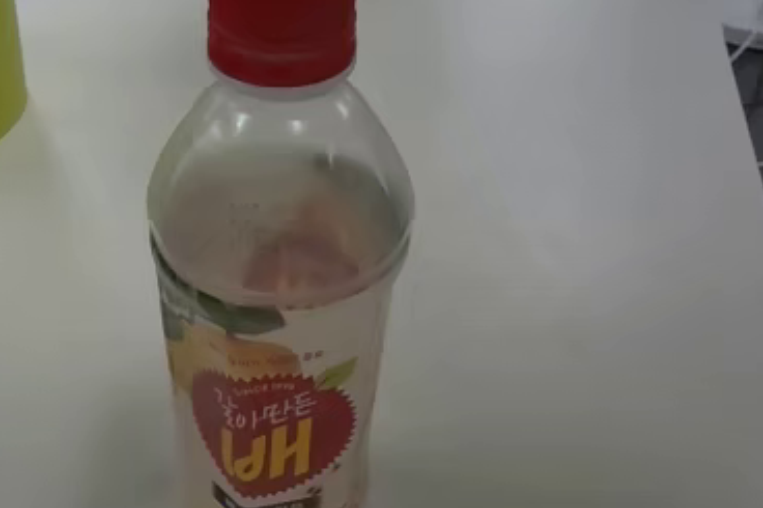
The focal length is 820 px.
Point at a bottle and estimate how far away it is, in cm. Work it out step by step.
Position in the image: (280, 231)
Edge pixels: (154, 249), (405, 249)
Size in pixels = 405 - 154 = 251 px
Real size ≈ 6.1 cm
Depth = focal length × real size / size in pixels = 820 × 6.1 / 251 = 19.9 cm
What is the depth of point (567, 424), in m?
0.343
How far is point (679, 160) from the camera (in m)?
0.476
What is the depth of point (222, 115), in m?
0.176
